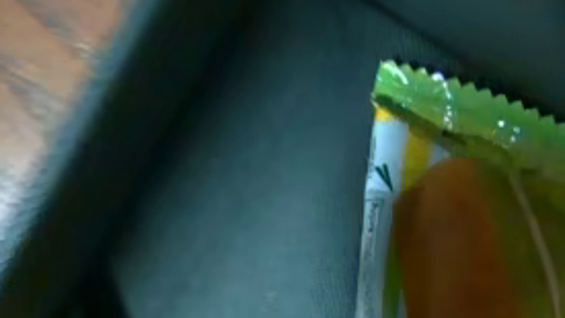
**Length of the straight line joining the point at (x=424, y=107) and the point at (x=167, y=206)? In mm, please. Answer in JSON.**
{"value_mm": 55}

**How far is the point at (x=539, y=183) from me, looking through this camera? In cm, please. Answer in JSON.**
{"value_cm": 12.3}

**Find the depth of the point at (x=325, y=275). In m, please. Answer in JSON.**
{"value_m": 0.139}

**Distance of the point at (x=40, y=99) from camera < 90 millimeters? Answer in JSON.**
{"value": false}

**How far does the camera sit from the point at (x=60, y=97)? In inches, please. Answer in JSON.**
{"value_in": 5.4}

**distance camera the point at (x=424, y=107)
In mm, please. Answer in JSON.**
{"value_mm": 129}

